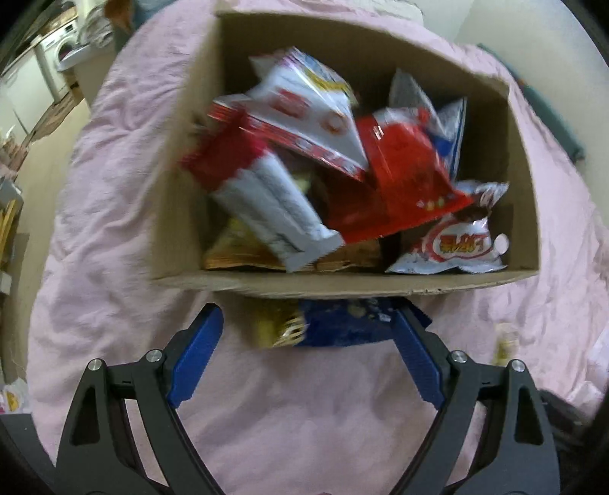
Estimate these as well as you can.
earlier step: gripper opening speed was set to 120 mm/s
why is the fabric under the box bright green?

it isn't green, the fabric under the box is pale pink.

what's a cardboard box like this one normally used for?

it's normally used for storing or carrying things.

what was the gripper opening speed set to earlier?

120 mm/s

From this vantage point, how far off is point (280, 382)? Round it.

0.15 metres.

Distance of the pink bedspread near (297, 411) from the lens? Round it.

0.14 metres.

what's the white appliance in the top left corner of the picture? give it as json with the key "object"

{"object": "washing machine"}

